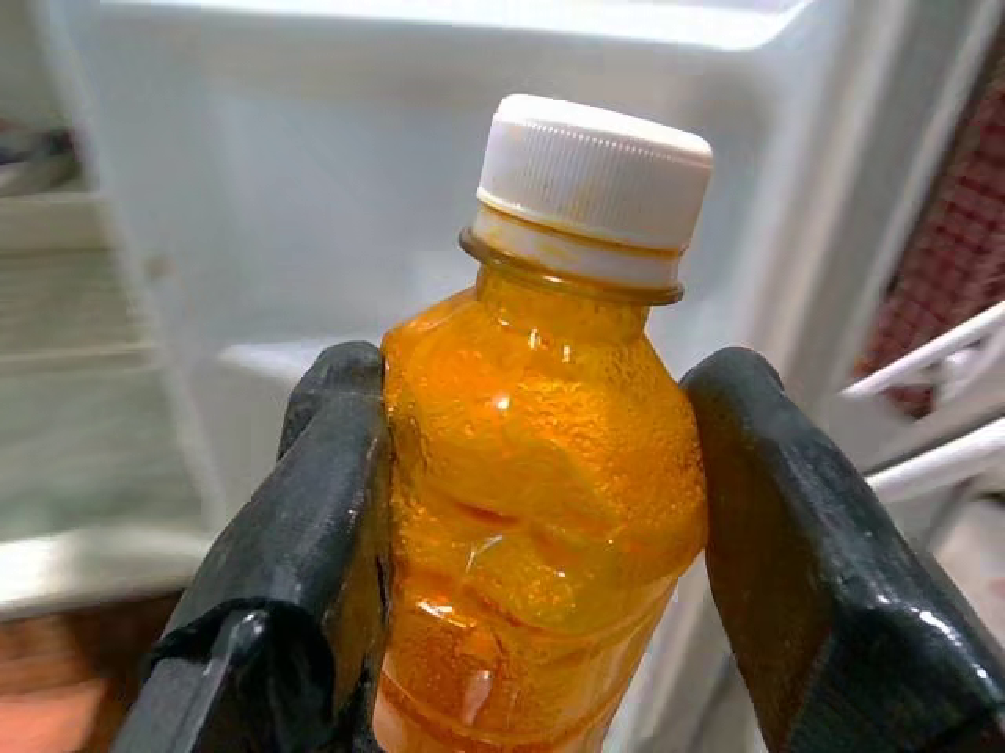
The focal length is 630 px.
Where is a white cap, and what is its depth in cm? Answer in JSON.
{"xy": [594, 173], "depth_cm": 6.9}
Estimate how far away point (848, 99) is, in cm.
20.2
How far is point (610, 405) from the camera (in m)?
0.08
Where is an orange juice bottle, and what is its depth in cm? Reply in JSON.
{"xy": [550, 482], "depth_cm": 7.4}
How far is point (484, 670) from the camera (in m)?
0.08
